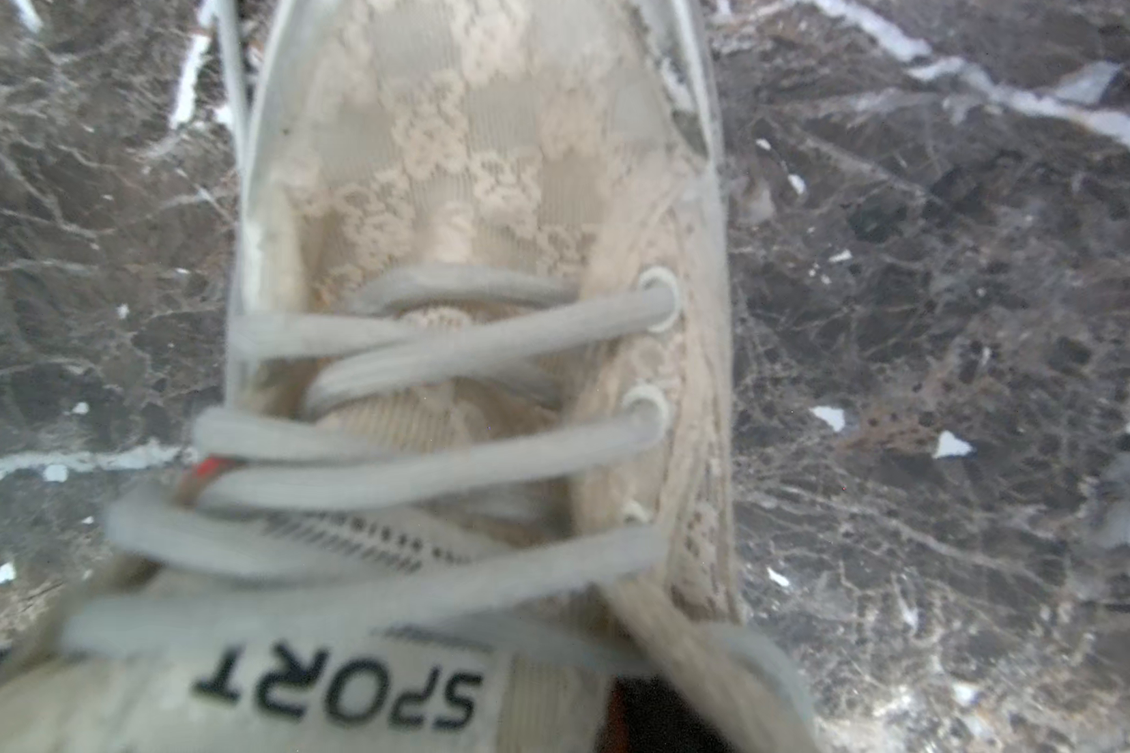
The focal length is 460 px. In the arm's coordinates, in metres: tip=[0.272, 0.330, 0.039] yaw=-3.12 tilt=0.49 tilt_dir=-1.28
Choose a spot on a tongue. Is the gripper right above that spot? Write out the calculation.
Tongue: at (331, 690)
Going straight down, the gripper lands at: (530, 560)
Offset right in the picture ≈ -0.012 m
Offset up in the picture ≈ 0.019 m (measured in the arm's xy plane; from this camera angle, the point appears below the landing spot)
Picture right, in the arm's axes = (cos(yaw), sin(yaw)) = (cos(-3.12), sin(-3.12)) = (-1.000, -0.022)
Picture up, in the arm's axes = (-sin(yaw), cos(yaw)) = (0.022, -1.000)
Move = offset right · picture right + offset up · picture up = -0.012 · (-1.000, -0.022) + 0.019 · (0.022, -1.000) = (0.012, -0.019) m
Goal = tip + move = (0.272, 0.330) + (0.012, -0.019) = (0.284, 0.311) m
Length of the move = √(0.012² + (-0.019)²) = 0.022 m
Lined up (within 0.02 m)? 0.022 ≥ 0.02, so no
